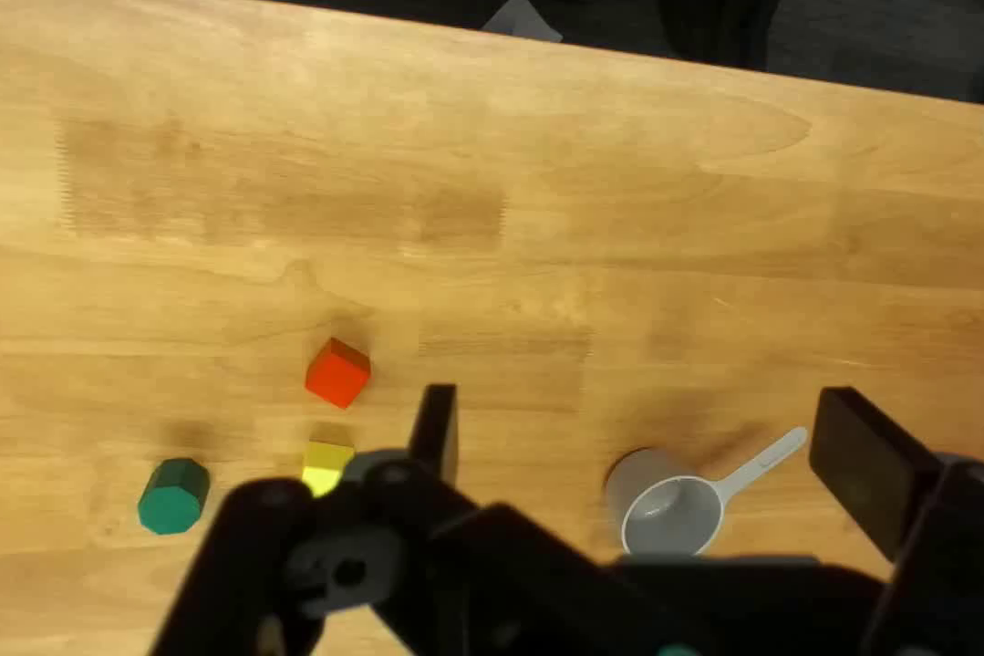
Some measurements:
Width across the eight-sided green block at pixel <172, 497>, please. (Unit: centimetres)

I'd put it at 3.9 centimetres.

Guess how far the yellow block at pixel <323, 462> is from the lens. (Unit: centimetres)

Roughly 47.6 centimetres from the viewpoint.

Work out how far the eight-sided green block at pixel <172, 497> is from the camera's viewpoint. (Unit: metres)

0.443 metres from the camera.

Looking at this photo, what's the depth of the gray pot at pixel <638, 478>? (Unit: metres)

I'd say 0.531 metres.

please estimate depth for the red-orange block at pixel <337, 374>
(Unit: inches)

The camera is 17.7 inches from the red-orange block at pixel <337, 374>.

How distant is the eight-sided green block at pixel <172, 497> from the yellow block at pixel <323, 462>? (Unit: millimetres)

Somewhere around 98 millimetres.

